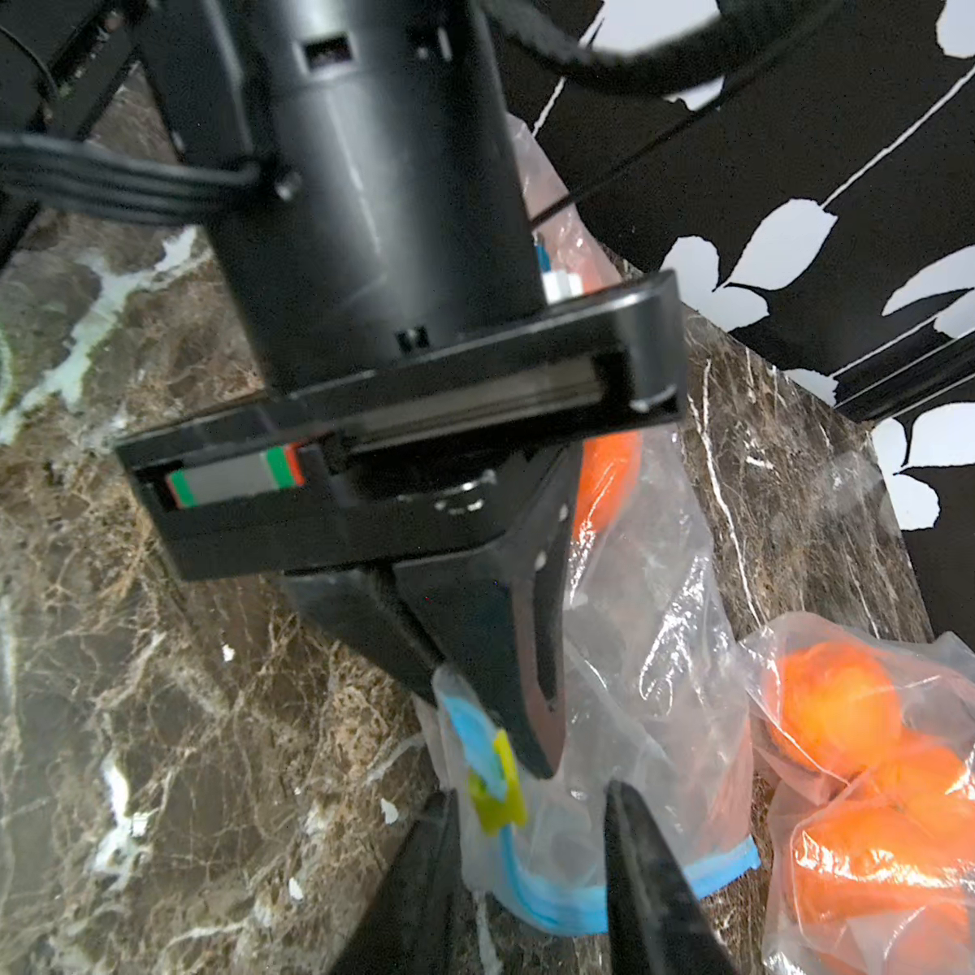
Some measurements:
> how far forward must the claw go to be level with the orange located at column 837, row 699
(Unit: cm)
roughly 15.4 cm
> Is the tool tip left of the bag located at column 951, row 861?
yep
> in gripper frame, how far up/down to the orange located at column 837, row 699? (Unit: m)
down: 0.129 m
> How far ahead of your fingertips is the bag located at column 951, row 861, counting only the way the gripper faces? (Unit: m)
roughly 0.098 m
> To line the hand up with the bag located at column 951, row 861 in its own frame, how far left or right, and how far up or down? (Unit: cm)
right: 20.0 cm, then down: 16.8 cm
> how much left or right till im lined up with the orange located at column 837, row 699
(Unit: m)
right: 0.164 m
